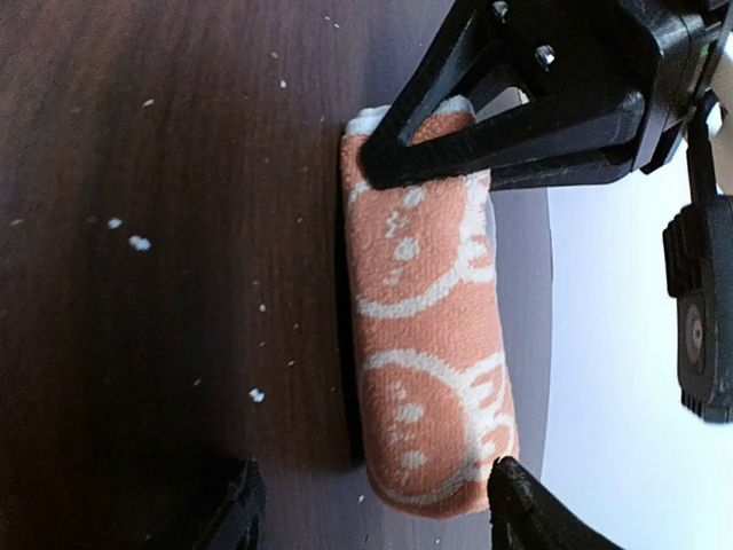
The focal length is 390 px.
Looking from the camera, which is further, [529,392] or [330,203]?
[529,392]

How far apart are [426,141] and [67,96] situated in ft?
0.299

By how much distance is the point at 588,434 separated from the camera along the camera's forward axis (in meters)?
0.526

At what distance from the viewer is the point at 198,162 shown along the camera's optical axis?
8.4 cm

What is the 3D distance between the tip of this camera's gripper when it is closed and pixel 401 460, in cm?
1.2

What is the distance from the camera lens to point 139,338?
0.071 m

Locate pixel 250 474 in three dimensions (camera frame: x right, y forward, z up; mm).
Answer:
(-30, 83, -49)

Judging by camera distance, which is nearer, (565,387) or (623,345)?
(623,345)

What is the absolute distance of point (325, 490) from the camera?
0.118 m

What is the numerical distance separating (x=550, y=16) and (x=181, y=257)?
0.108 m

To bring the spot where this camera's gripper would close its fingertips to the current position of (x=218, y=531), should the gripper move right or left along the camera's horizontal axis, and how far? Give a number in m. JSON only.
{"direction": "left", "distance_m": 0.032}

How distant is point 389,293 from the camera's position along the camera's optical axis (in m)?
0.107

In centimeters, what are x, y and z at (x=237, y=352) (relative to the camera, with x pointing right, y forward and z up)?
(-3.4, 9.4, -2.0)

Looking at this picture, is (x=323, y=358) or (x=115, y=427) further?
(x=323, y=358)

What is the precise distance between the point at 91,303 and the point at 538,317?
0.456 m

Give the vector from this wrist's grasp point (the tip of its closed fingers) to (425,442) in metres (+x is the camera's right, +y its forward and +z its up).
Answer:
(0.013, 0.009, 0.007)

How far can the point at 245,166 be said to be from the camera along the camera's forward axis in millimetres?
96

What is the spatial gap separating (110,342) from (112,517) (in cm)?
4.0

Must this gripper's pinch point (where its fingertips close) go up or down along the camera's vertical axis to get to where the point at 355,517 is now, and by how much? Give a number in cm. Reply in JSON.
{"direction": "down", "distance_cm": 4.1}

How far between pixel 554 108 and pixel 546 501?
0.286 ft

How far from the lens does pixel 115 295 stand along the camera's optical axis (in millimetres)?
67

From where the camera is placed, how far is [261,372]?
100 millimetres

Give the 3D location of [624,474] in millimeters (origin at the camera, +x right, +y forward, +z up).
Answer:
(417, 487, -333)

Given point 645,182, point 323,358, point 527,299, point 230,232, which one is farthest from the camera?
point 645,182

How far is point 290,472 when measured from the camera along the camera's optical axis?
10.5 cm

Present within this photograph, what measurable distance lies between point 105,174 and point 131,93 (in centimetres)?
2.0

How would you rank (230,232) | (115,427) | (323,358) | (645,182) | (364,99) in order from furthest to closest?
(645,182) > (364,99) > (323,358) > (230,232) > (115,427)
